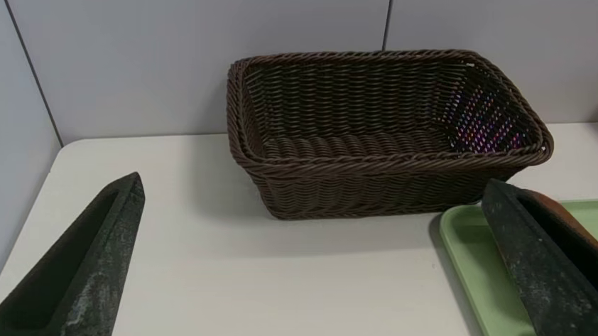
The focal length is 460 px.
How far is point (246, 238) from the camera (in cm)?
46.4
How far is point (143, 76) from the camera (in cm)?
53.8
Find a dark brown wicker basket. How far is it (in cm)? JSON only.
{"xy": [384, 131], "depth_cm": 58.0}
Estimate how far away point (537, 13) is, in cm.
51.3
